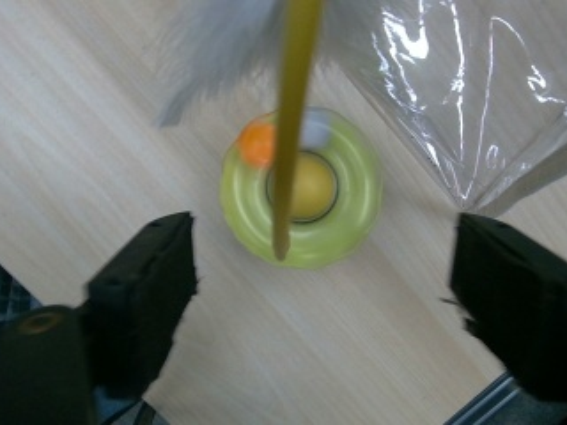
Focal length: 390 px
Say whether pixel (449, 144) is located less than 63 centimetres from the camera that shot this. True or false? true
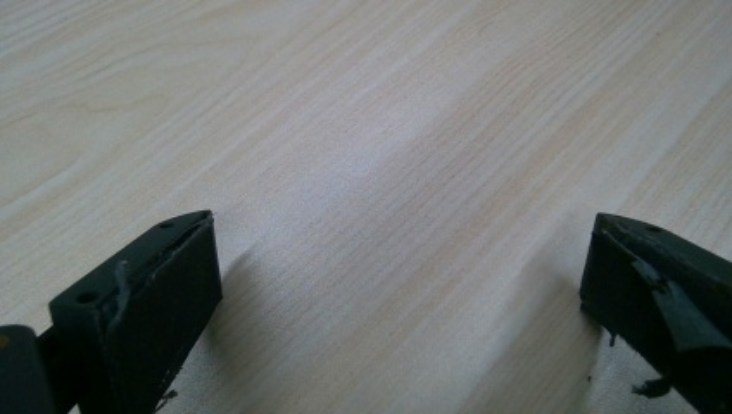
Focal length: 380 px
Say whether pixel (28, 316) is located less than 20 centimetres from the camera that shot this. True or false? true
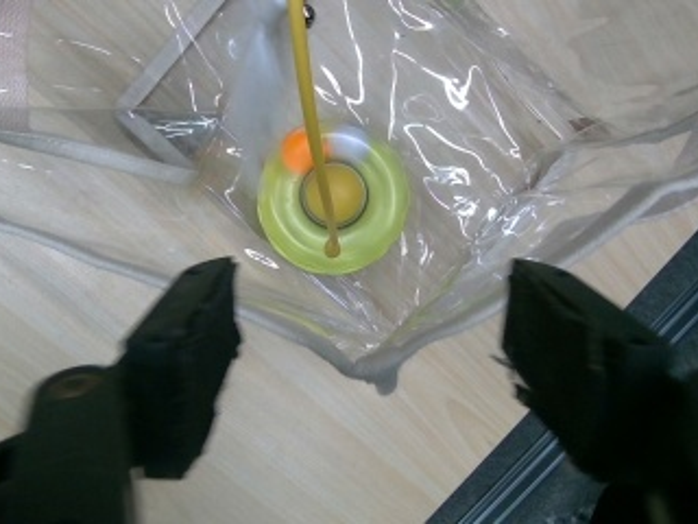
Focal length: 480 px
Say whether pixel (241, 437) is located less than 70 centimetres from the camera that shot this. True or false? true
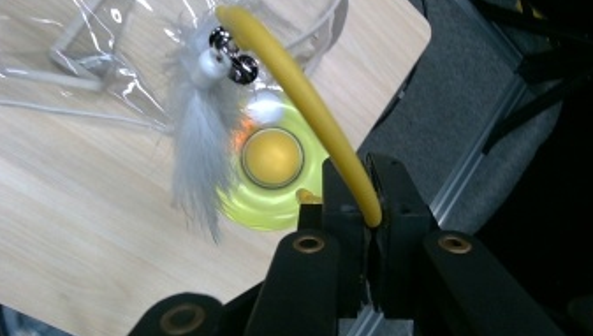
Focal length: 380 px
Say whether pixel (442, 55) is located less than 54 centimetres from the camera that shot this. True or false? false
